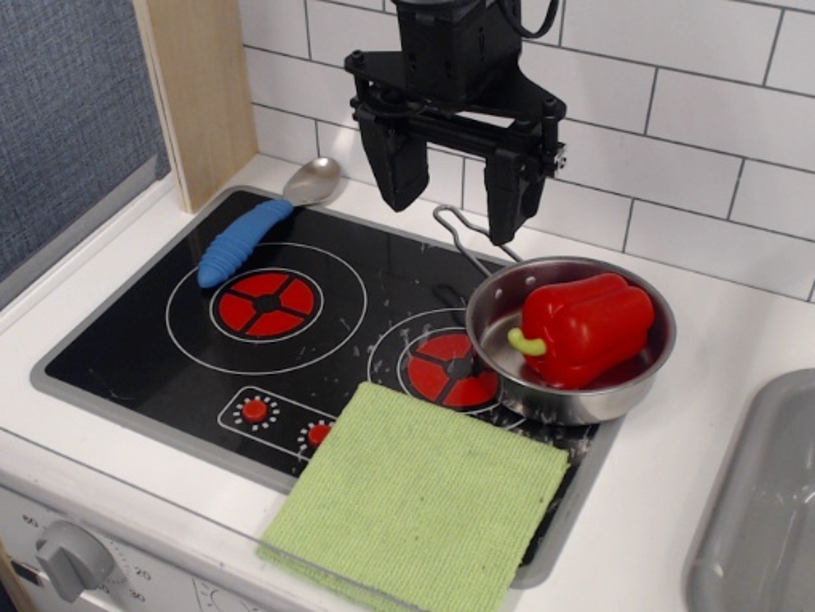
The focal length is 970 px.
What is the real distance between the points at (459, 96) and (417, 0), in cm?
4.3
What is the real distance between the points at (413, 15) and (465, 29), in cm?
2.1
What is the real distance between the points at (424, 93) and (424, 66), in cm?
1.2
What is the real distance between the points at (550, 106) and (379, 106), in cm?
7.8
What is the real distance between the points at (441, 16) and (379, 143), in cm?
7.4
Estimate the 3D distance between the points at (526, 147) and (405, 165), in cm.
7.3
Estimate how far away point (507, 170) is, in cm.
38.3
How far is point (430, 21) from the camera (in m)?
0.36
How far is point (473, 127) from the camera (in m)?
0.40
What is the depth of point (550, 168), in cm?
38.2
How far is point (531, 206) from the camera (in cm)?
42.3
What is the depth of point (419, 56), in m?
0.38
